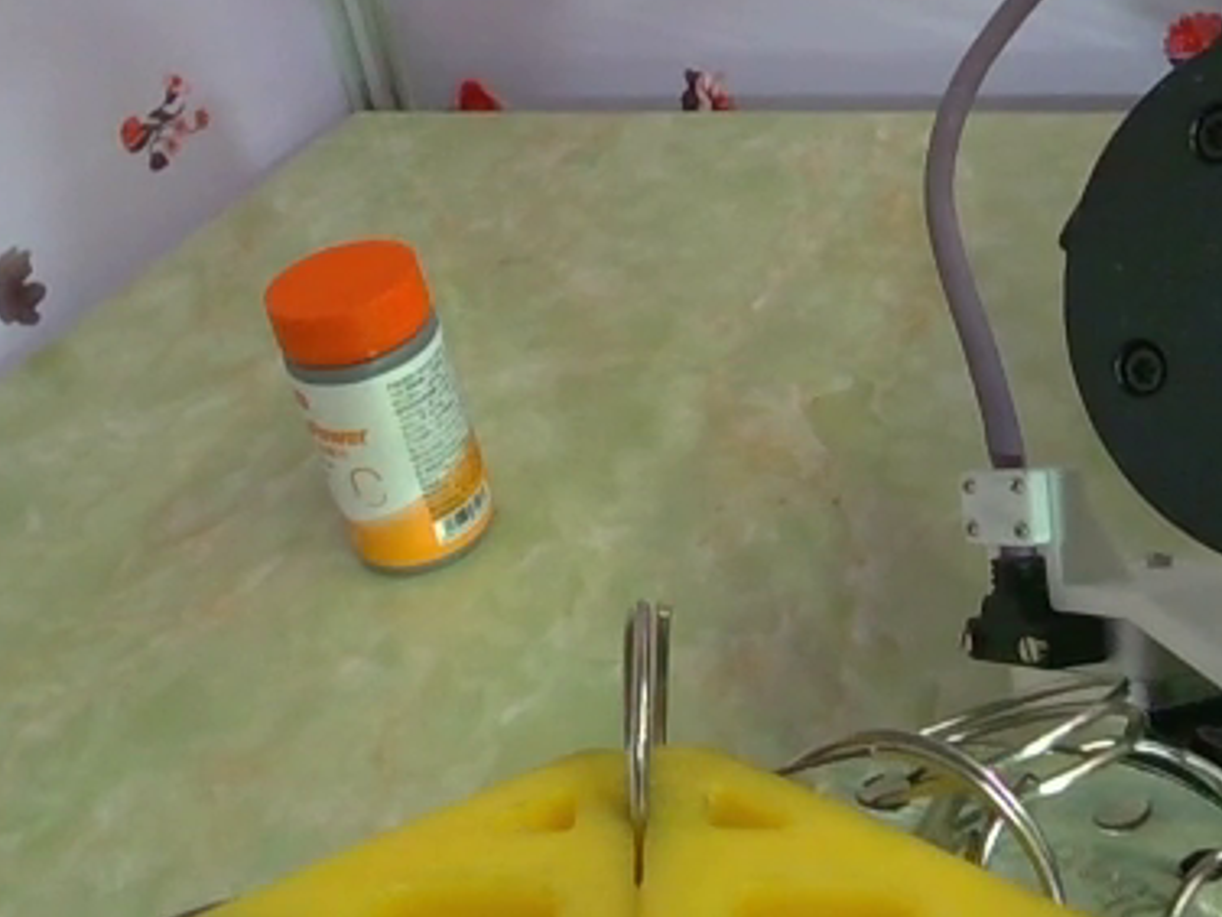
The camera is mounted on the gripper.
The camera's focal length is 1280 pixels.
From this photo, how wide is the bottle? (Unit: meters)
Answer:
The bottle measures 0.051 m across.
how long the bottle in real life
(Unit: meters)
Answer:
Tip to tip, the bottle measures about 0.116 m.
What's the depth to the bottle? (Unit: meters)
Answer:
The camera is separated from the bottle by 0.400 m.
